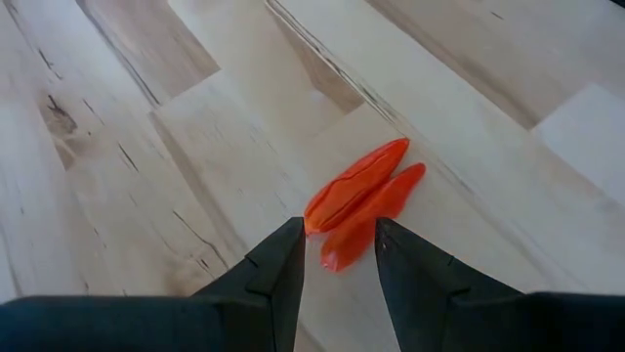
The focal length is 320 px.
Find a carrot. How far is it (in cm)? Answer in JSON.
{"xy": [339, 197], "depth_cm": 12.1}
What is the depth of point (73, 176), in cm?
14.4
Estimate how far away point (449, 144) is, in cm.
13.6
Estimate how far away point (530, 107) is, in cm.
14.0
